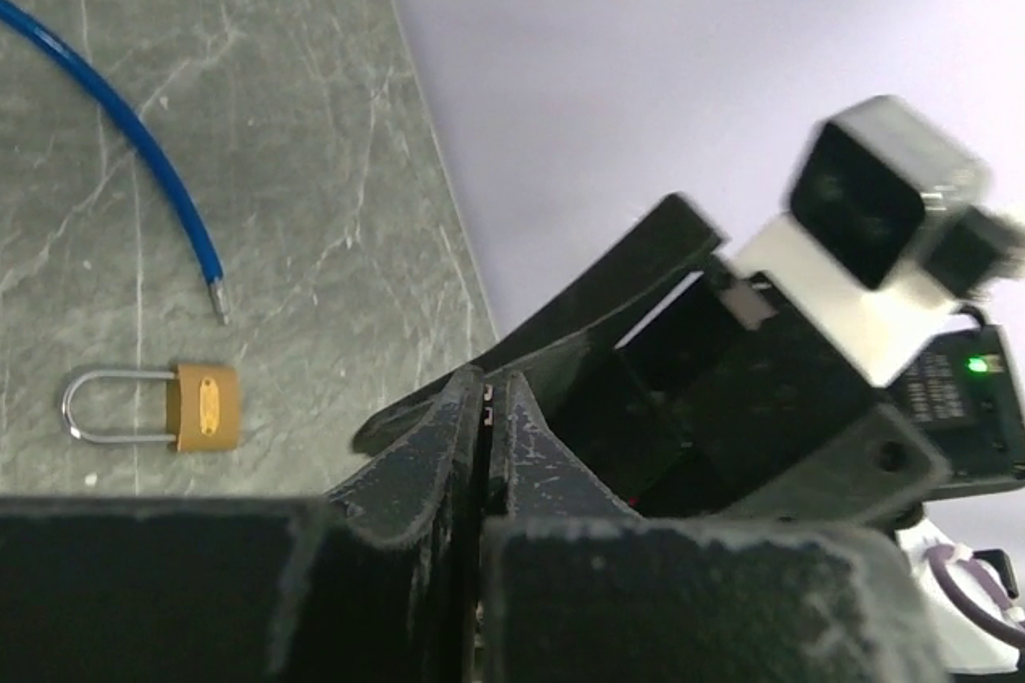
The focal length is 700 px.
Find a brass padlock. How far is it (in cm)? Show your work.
Pixel: (200, 385)
Endpoints: (62, 407), (239, 407)
Size in the image = 239 - 62 = 177 px
Physical size ~ 10.6 cm
Distance = focal length * physical size / size in the image = 700 * 10.6 / 177 = 41.9 cm
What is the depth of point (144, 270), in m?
0.46
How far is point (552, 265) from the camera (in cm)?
84.4
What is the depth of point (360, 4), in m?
0.74
